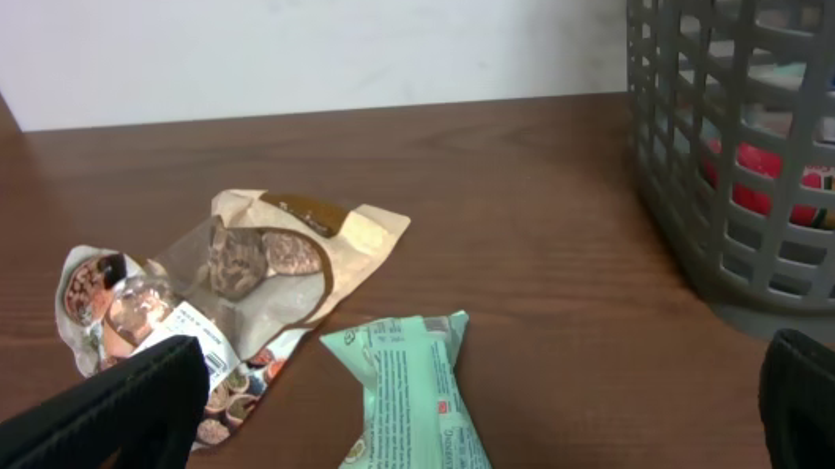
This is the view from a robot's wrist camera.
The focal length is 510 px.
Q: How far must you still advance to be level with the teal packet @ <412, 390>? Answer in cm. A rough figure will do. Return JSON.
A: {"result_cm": 10}
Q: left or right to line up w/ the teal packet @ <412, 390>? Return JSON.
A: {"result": "left"}
